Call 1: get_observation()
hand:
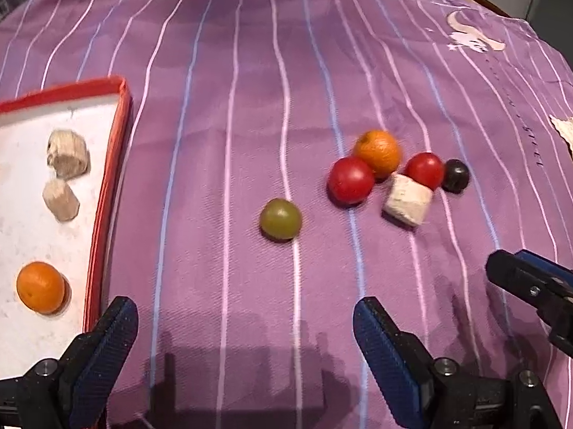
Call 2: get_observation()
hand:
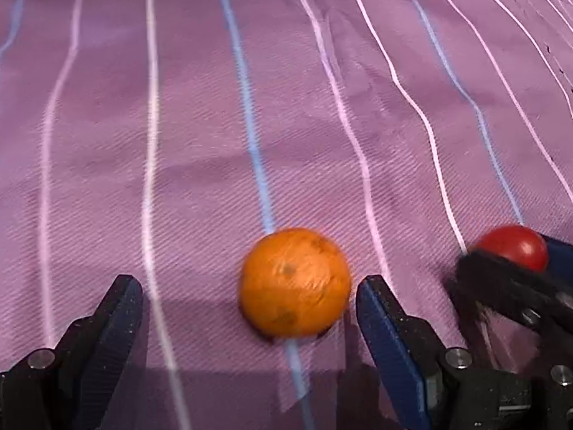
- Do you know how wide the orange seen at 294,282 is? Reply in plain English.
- The orange seen at 294,282 measures 3.6 cm across.
